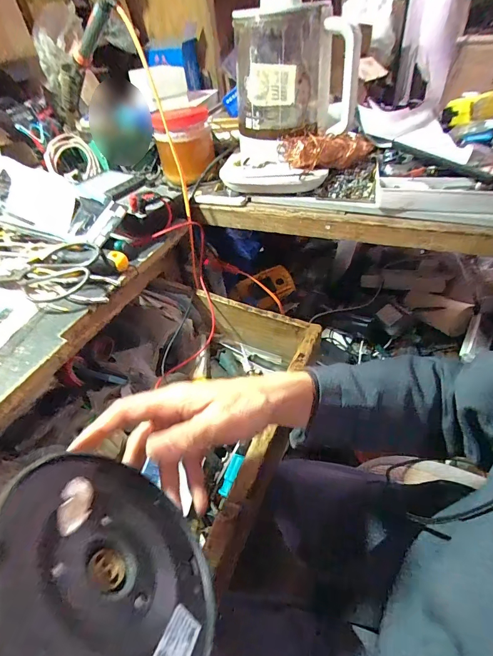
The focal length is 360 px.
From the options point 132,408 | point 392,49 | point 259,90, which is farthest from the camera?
point 392,49

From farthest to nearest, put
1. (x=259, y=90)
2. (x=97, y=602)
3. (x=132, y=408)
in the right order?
(x=259, y=90), (x=132, y=408), (x=97, y=602)

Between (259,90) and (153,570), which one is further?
(259,90)

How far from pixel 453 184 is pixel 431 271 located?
14.00 inches

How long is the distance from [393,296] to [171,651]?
0.77m

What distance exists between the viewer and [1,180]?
555mm

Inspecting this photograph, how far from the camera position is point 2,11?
0.59 m

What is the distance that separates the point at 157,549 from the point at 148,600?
3.4 centimetres

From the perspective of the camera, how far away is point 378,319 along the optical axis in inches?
30.04

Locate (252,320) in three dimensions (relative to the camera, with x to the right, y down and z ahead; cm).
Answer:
(0.9, -1.2, 55.3)

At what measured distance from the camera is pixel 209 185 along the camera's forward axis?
607 millimetres

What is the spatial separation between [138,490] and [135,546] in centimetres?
4.1

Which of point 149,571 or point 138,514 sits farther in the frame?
point 138,514

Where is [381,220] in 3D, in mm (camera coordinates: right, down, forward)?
(183, -146, 487)

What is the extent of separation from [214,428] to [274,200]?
39.6cm

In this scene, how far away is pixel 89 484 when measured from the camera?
0.24 metres

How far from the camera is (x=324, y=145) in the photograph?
0.52 m

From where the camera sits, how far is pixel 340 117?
589 millimetres

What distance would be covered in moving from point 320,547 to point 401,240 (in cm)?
44.5

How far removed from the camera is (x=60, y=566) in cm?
19.2

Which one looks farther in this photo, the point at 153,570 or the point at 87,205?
the point at 87,205

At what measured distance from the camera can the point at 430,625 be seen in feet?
0.95

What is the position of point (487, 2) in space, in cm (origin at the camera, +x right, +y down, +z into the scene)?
(124.8, -168.8, 185.9)
